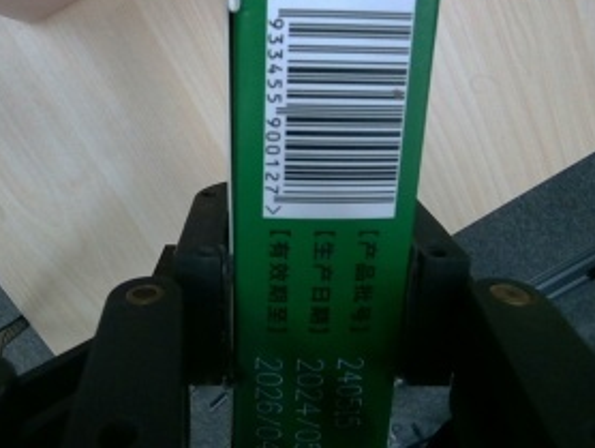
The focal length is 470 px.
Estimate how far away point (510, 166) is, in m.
0.372
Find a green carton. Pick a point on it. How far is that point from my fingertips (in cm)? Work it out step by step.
Where the fingertips would meet: at (297, 217), depth ≈ 11.2 cm
Green carton: at (322, 148), depth ≈ 7.2 cm
Ahead = object depth - fingertip depth = 7.2 - 11.2 = -4.0 cm
Right of the fingertips ≈ 0.1 cm
Down from the fingertips ≈ -1.3 cm
Straight-line distance = √(ahead² + right² + down²) = √((-4.0)² + 0.1² + (-1.3)²) = 4.2 cm
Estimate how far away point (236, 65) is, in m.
0.068
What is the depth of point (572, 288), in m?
1.171
